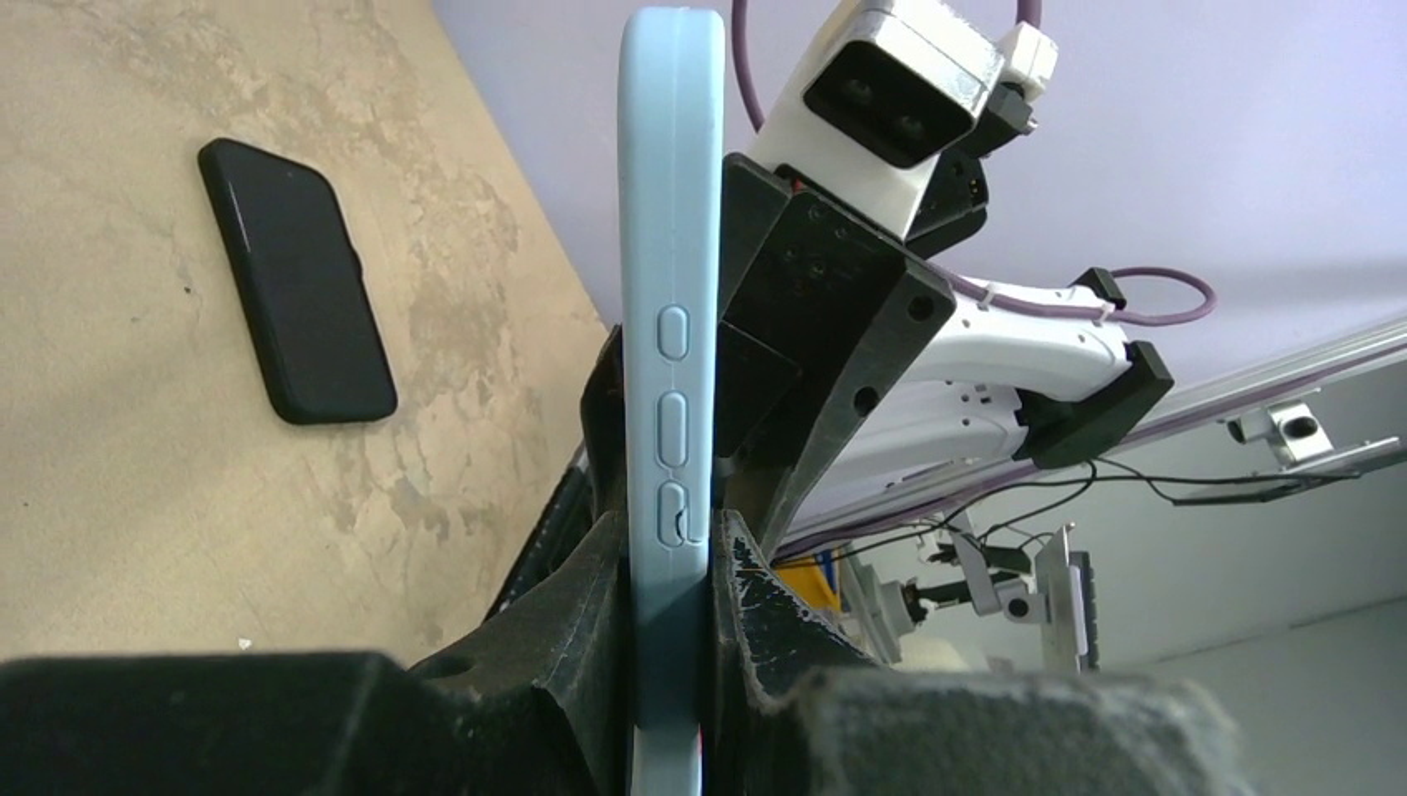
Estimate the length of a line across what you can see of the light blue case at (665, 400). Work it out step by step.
Real size ≈ 1.1 cm
Edge pixels: (626, 400), (713, 402)
Size in the image = √((713 − 626)² + (402 − 400)²) = 87 px
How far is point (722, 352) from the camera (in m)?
0.241
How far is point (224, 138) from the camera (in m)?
0.350
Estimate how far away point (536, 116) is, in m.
0.715
